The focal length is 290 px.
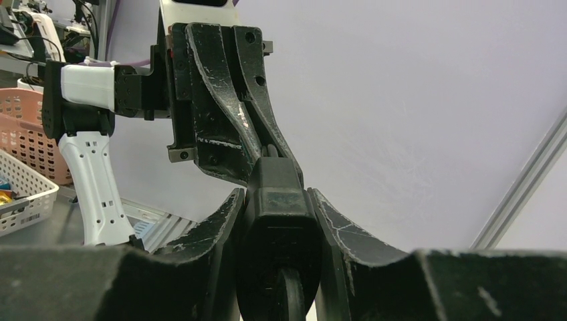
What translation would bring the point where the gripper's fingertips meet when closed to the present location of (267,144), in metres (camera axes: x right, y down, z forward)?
(-0.007, -0.027, 0.019)

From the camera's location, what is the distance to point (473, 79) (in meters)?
0.61

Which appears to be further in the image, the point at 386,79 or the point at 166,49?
the point at 386,79

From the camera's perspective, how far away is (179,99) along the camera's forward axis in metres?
0.19

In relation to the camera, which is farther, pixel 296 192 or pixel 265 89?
pixel 265 89

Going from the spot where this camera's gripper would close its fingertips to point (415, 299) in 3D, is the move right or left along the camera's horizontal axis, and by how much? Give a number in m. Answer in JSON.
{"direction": "right", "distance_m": 0.016}

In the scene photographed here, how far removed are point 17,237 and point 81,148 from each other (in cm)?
30.2

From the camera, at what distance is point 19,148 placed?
0.70m

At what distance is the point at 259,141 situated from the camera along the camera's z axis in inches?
6.44

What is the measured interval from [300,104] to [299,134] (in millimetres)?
71

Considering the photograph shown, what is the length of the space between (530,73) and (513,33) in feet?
0.31

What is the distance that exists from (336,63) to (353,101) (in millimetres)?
91

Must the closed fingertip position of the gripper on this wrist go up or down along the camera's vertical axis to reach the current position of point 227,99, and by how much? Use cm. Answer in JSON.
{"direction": "up", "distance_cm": 5.4}

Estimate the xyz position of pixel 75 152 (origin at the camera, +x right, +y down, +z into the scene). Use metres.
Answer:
(-0.317, -0.013, 0.440)

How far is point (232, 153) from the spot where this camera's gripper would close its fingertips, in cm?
5.2

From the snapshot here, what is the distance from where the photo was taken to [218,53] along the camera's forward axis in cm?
18.3

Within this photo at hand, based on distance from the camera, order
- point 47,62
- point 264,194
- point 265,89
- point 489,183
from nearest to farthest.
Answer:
point 264,194
point 265,89
point 47,62
point 489,183

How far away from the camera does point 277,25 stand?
0.61m

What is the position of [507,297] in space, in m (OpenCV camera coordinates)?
(0.025, 0.015, 0.031)

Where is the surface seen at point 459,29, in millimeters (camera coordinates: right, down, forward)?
(360, -269, 583)

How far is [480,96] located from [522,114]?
0.338ft

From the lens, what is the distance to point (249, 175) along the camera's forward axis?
16.9 centimetres

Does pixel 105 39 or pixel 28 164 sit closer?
pixel 105 39

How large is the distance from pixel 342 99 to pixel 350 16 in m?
0.17

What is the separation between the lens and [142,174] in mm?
753

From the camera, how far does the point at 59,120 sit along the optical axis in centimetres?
43.9

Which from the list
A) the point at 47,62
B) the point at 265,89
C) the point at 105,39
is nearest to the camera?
the point at 265,89
